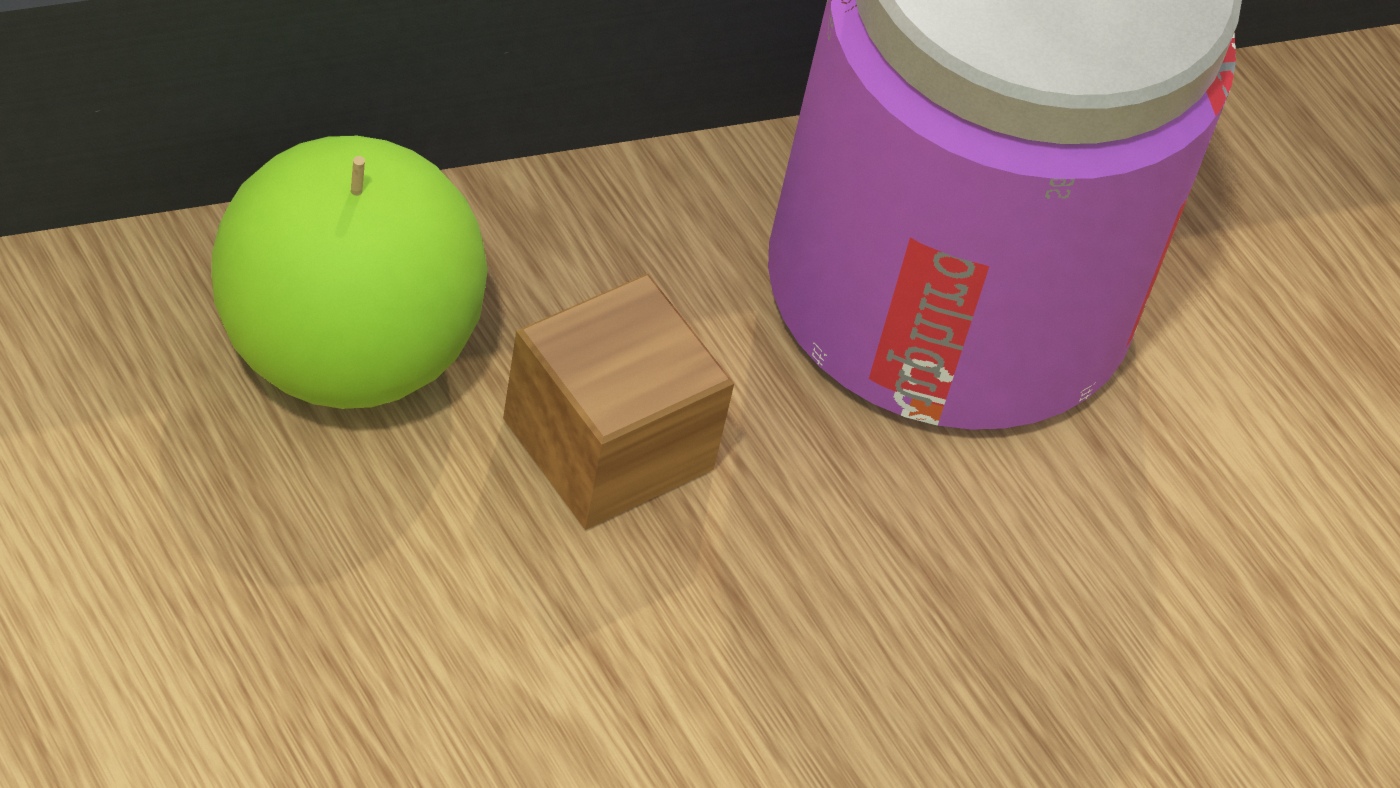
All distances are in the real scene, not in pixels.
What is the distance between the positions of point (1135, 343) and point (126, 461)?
238 mm

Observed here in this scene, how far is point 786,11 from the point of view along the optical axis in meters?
0.794

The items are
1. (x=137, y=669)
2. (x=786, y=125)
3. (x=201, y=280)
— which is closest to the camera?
(x=137, y=669)

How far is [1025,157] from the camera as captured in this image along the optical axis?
0.698 meters

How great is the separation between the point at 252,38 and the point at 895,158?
0.147 meters

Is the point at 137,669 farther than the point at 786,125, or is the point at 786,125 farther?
the point at 786,125

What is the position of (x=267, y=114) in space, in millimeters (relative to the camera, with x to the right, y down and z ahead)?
(-98, -63, 766)

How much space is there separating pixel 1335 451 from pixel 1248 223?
0.069 m

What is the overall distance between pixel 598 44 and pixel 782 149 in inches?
2.43

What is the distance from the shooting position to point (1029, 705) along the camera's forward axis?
73.4 centimetres

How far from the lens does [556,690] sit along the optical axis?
0.720m

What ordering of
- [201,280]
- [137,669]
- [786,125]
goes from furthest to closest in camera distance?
[786,125] > [201,280] > [137,669]

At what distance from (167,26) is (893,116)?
160 millimetres

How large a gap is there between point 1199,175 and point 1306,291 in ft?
0.136

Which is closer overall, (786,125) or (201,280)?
(201,280)

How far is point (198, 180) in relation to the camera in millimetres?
778

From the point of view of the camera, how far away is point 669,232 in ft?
2.624

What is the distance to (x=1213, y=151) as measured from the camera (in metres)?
0.839

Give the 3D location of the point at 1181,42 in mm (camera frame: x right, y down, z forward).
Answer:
(100, -73, 699)

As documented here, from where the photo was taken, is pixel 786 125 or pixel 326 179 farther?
pixel 786 125

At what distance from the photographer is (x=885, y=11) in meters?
0.696

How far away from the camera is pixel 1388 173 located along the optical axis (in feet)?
2.765

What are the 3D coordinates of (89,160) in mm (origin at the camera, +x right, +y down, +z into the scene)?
(-138, -53, 760)
